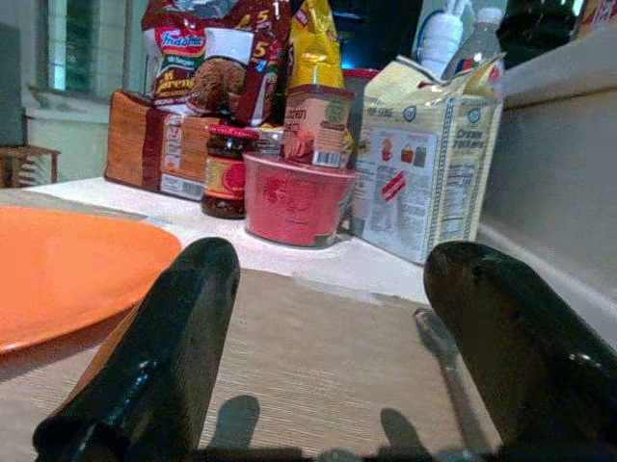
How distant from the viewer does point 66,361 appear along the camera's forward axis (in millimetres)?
170

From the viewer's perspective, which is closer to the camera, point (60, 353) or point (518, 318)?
point (518, 318)

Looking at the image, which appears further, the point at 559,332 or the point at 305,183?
the point at 305,183

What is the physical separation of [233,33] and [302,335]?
0.395m

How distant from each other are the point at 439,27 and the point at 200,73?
1.296ft

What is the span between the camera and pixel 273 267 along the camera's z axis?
1.117ft

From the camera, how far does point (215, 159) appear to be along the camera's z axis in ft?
1.513

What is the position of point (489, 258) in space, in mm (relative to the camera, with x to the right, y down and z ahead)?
(38, 7, 82)

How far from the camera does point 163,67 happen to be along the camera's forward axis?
51.2 centimetres

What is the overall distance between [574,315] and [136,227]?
0.311 meters

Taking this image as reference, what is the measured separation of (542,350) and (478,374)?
0.024 meters

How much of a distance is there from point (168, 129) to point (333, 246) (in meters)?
0.269

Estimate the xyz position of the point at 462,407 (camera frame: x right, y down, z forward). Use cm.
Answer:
(7.5, 8.8, 19.0)

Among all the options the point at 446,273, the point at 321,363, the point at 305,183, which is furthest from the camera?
the point at 305,183

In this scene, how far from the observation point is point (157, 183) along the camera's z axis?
0.537m

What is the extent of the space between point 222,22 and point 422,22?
1.089ft

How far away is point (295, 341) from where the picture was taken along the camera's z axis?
0.730ft

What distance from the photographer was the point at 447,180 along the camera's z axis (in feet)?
1.309

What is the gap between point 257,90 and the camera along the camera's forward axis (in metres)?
0.492

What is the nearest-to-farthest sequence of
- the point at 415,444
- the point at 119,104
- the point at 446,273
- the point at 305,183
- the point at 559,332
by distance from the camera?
1. the point at 559,332
2. the point at 446,273
3. the point at 415,444
4. the point at 305,183
5. the point at 119,104

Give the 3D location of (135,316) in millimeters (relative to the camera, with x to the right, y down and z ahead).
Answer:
(-30, 15, 67)

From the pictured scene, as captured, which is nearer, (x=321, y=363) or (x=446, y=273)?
(x=446, y=273)

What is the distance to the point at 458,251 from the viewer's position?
9.1 centimetres
